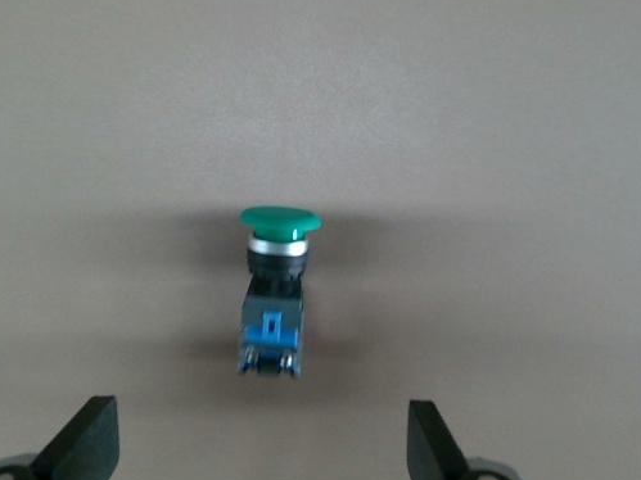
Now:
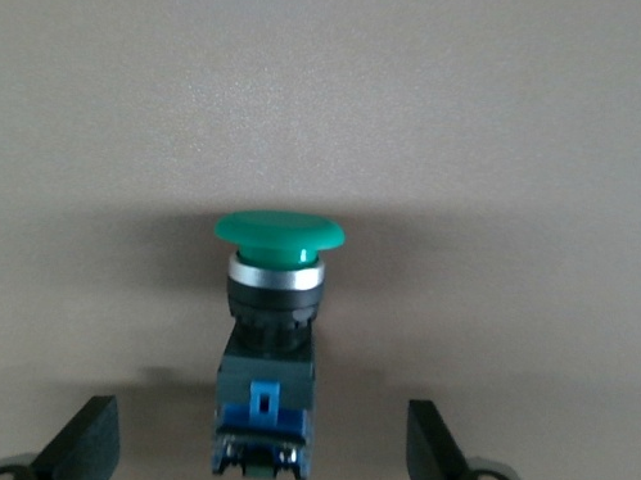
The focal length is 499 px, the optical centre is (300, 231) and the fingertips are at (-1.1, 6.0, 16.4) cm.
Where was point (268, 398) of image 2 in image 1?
[274, 322]
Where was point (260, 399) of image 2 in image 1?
[269, 323]
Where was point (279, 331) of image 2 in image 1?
[280, 281]
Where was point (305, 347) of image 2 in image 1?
[296, 291]
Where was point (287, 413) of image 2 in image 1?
[285, 332]
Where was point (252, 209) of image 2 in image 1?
[261, 206]
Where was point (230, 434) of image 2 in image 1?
[250, 345]
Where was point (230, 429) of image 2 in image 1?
[250, 342]
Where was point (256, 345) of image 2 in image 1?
[266, 291]
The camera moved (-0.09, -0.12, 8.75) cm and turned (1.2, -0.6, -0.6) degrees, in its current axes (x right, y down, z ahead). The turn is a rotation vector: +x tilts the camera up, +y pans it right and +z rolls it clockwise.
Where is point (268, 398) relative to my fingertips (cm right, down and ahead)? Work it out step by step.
Match in image 1: (274, 322)
Lens distortion: small
Without the rotation = (274, 322) rotated by (-1.2, 0.6, 0.6) degrees = (278, 333)
Disparity in y = 333 - 398 = -65 px
Pixels from centre = 333 - 231 = 102 px
Depth = (focal length × move down - pixels from centre × move ahead) / disparity = (499 × (-0.12) - 102 × 8.75) / (-65) = (-59.88 - 892.5) / (-65) = -952.38 / (-65) = 14.7 cm
Right of the camera = (x - centre x) × depth / focal length = (268 - 300) × 14.7 / 499 = -0.9 cm
Down from the camera = (y - centre y) × depth / focal length = (398 - 231) × 14.7 / 499 = 4.9 cm
Offset = (right, down, depth) - fingertips = (-0.9, 4.9, 14.7) - (-1.1, 6.0, 16.4) = (0.2, -1.1, -1.7) cm
If I closed now, would that point be between the fingertips? maybe
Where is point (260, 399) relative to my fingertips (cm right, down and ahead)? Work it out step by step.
Match in image 1: (269, 323)
Lens distortion: small
Without the rotation = (269, 323) rotated by (-1.2, 0.6, 0.6) degrees = (273, 333)
Disparity in y = 333 - 399 = -66 px
Pixels from centre = 333 - 231 = 102 px
Depth = (focal length × move down - pixels from centre × move ahead) / disparity = (499 × (-0.12) - 102 × 8.75) / (-66) = (-59.88 - 892.5) / (-66) = -952.38 / (-66) = 14.4 cm
Right of the camera = (x - centre x) × depth / focal length = (260 - 300) × 14.4 / 499 = -1.2 cm
Down from the camera = (y - centre y) × depth / focal length = (399 - 231) × 14.4 / 499 = 4.8 cm
Offset = (right, down, depth) - fingertips = (-1.2, 4.8, 14.4) - (-1.1, 6.0, 16.4) = (-0.1, -1.2, -2.0) cm
If I closed now, would that point be between the fingertips? maybe
